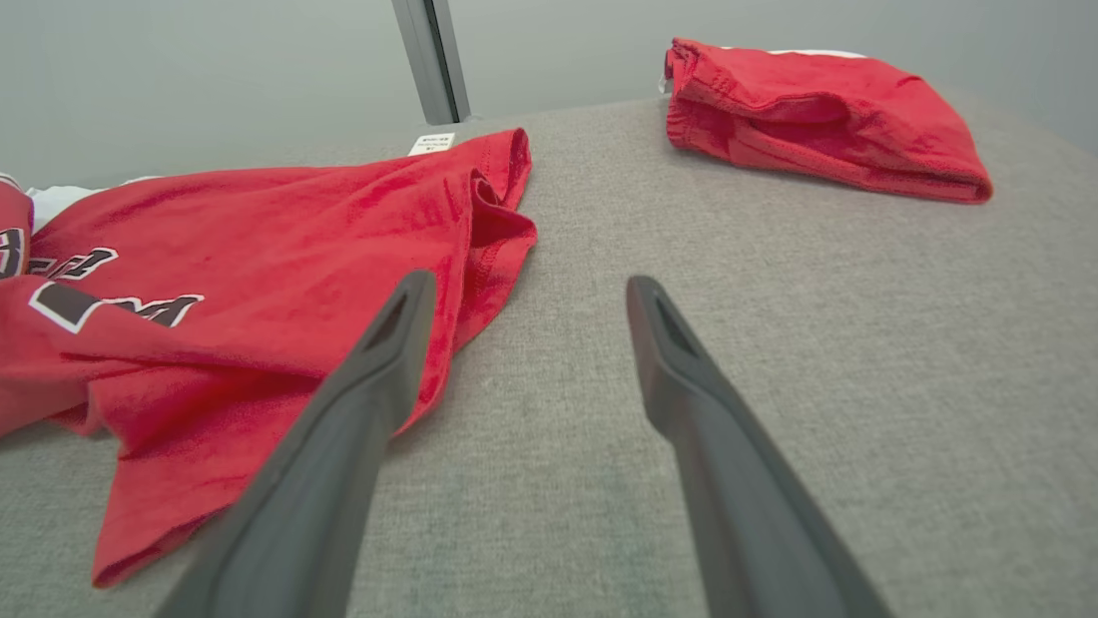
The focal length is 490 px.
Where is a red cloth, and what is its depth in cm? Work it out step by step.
Pixel: (828, 116)
Opposite edges: (671, 95), (972, 139)
Size in pixels = sqrt((972 - 671)^2 + (139 - 95)^2) = 304 px
Real size: about 14.0 cm
Distance from the camera = focal length * real size / size in pixels = 490 * 14.0 / 304 = 22.6 cm
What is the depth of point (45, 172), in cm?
71.5
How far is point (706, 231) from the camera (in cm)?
22.1
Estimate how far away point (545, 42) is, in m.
0.608
